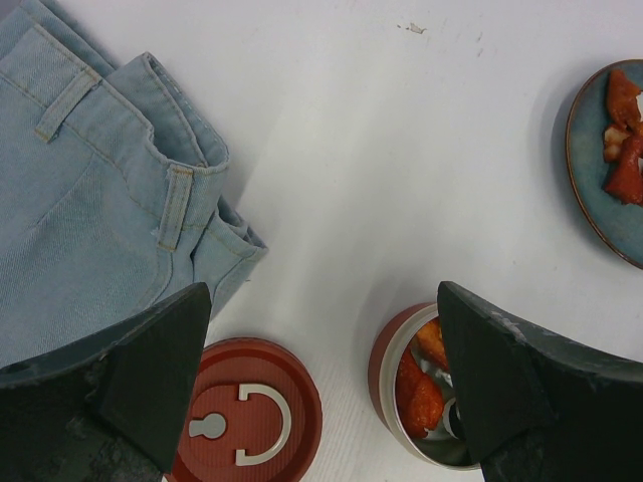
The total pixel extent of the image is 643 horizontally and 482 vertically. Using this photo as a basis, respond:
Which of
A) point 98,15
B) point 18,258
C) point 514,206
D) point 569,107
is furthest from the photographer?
point 569,107

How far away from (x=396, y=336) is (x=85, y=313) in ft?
0.69

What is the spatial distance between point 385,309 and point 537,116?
24.2cm

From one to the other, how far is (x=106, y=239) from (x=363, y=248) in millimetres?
189

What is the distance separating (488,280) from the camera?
0.34m

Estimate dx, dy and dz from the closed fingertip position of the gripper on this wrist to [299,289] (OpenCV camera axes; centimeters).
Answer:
(-1.9, 1.9, 15.6)

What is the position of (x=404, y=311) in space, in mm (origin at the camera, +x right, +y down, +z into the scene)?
(61, 57, 313)

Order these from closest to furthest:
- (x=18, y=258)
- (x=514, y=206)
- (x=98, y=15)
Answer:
(x=18, y=258), (x=98, y=15), (x=514, y=206)

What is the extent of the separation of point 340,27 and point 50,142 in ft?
0.81

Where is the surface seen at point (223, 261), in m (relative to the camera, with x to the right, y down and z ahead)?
(-0.070, 0.014, 0.265)

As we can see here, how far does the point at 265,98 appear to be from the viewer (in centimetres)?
31.9

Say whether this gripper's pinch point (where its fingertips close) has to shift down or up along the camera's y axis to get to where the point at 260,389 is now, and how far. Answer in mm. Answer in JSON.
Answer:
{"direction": "down", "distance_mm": 85}

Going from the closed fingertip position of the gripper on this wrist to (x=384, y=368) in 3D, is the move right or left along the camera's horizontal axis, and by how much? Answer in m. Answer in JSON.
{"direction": "right", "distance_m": 0.042}

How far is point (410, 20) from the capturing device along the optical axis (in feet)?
1.18

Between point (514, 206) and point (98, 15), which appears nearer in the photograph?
point (98, 15)

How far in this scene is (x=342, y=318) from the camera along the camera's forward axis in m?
0.31

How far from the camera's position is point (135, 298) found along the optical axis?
0.849 feet

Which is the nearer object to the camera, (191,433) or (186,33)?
(191,433)

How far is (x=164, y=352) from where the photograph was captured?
0.351 ft

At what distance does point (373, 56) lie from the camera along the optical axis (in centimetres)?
34.6

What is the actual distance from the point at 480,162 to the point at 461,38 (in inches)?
4.81

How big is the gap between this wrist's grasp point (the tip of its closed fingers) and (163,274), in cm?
15.2

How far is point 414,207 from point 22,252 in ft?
0.95

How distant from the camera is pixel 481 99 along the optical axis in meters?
0.36

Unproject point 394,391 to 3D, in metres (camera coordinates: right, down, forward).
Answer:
(0.045, 0.101, 0.262)

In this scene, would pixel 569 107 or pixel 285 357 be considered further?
pixel 569 107

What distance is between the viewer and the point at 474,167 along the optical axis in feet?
1.16
